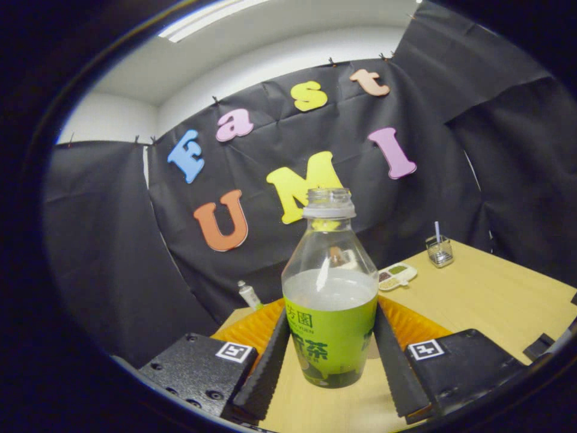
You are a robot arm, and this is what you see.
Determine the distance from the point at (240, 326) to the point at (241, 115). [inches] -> I get 46.8 in.
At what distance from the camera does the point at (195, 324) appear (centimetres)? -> Approximately 80.2 cm.
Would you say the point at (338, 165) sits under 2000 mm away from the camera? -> Yes
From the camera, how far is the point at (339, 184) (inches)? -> Looks like 33.5 in.
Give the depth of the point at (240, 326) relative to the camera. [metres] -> That's 0.097 m.
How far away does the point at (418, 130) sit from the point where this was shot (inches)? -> The depth is 29.7 in.
